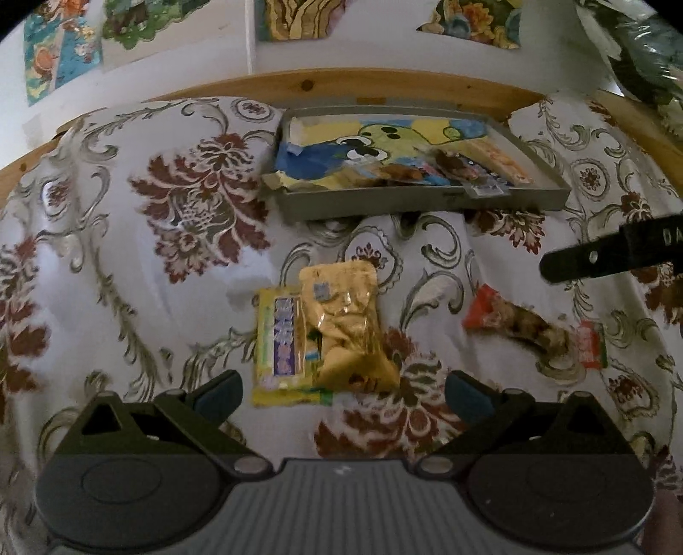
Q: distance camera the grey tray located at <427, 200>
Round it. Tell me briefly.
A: The camera is separated from the grey tray located at <427, 200> by 31 cm.
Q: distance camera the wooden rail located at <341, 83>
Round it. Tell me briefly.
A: The camera is separated from the wooden rail located at <341, 83> by 43 cm.
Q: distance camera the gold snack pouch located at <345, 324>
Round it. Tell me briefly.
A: The camera is separated from the gold snack pouch located at <345, 324> by 24 cm.
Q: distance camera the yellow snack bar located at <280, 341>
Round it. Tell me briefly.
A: The camera is separated from the yellow snack bar located at <280, 341> by 24 cm.
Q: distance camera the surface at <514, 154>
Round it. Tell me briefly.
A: The camera is separated from the surface at <514, 154> by 41 cm.
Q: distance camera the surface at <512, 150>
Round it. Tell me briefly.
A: The camera is separated from the surface at <512, 150> by 42 cm.
